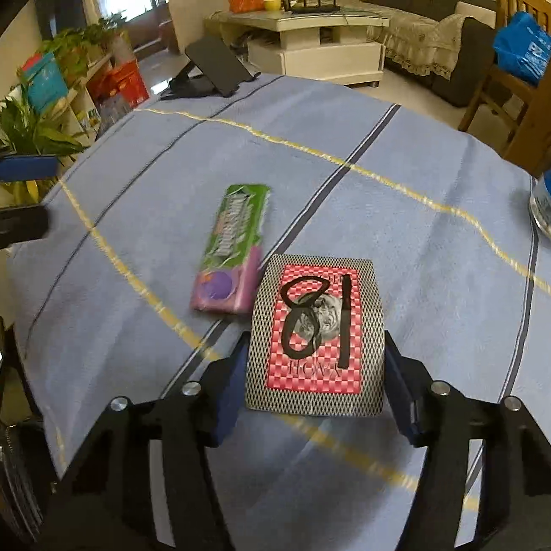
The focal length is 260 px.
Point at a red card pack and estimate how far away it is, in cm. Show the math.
Location: (317, 341)
Opposite edges: (252, 332), (383, 340)
Apparent size = √((383 - 252)² + (340 - 332)²) = 131 px
Physical size ≈ 5.7 cm
Distance = focal length × physical size / apparent size = 260 × 5.7 / 131 = 11.3 cm
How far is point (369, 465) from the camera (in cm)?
9.6
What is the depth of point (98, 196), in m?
0.181
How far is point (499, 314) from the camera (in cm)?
12.9
